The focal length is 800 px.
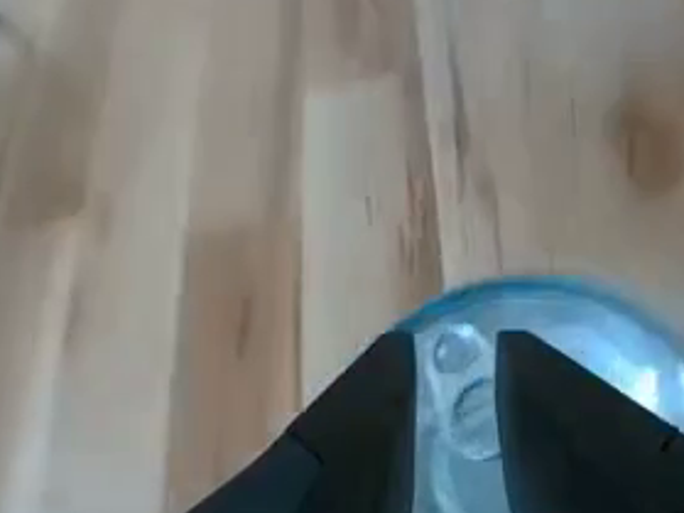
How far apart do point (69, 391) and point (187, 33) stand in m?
0.151

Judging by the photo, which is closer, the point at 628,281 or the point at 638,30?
the point at 628,281

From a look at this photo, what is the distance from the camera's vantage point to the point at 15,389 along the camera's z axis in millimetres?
269

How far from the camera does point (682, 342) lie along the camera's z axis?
0.634ft

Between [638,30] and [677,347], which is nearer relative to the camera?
[677,347]

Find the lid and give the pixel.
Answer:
[547, 327]

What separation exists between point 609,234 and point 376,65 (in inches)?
4.21

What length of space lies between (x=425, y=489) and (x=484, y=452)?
0.015 metres

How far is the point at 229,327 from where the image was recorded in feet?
0.816

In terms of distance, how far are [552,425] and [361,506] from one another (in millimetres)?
26

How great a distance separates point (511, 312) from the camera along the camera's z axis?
178 mm

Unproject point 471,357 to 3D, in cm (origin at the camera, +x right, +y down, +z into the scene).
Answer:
(2.9, 2.2, 17.6)

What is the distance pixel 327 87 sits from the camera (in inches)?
11.10

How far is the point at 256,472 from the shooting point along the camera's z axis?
68 millimetres

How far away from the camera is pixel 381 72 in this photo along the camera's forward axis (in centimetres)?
27.6

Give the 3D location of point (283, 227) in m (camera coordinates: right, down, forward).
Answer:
(-0.019, -0.010, 0.260)

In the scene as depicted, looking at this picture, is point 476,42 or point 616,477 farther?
point 476,42

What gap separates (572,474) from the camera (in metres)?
0.073
